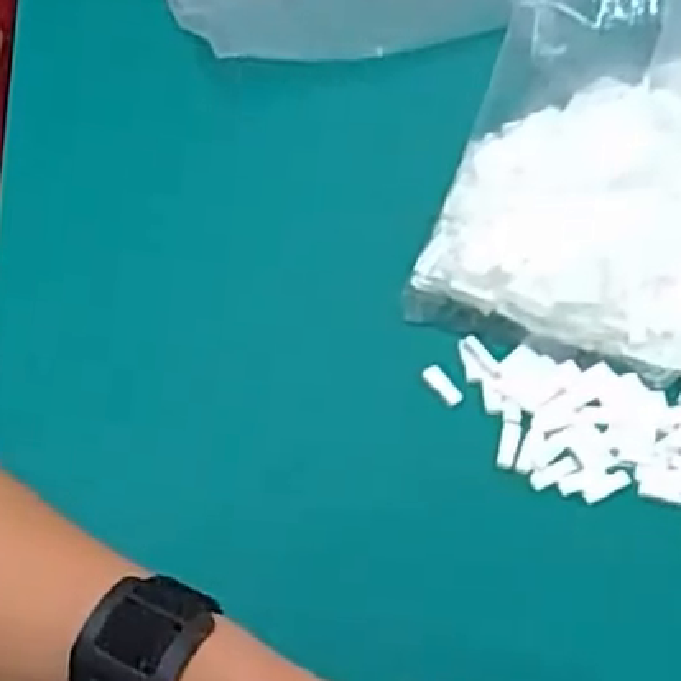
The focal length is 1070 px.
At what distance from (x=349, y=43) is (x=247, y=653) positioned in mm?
347

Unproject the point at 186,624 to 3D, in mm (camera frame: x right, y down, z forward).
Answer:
(-47, 86, 316)

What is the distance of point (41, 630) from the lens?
329mm

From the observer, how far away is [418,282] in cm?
46.9

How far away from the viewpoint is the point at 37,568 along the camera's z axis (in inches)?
13.22

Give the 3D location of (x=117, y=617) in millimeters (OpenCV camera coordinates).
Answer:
(-68, 85, 318)

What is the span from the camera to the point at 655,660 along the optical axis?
0.424 m

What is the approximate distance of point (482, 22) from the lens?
0.570 metres

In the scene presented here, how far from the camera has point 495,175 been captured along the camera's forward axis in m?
0.488

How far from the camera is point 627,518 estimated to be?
440 millimetres

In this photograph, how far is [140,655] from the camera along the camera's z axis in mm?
311

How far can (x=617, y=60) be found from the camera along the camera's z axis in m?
0.506

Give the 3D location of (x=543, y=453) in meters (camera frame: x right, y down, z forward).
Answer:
(0.082, 0.047, 0.446)
